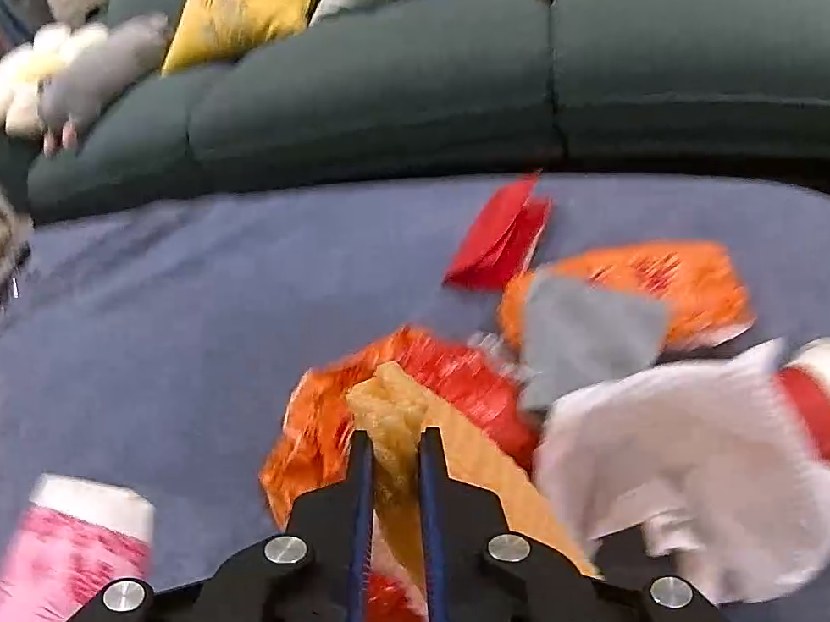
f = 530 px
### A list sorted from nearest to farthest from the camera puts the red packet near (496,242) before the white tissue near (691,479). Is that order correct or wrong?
wrong

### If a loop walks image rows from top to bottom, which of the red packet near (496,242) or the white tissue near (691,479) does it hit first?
the red packet

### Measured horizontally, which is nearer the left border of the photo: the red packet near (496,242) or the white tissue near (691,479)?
the red packet

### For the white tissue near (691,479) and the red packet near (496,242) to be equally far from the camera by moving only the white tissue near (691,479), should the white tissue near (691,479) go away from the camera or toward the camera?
away from the camera

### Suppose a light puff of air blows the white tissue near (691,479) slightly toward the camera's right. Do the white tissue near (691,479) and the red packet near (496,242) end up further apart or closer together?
further apart

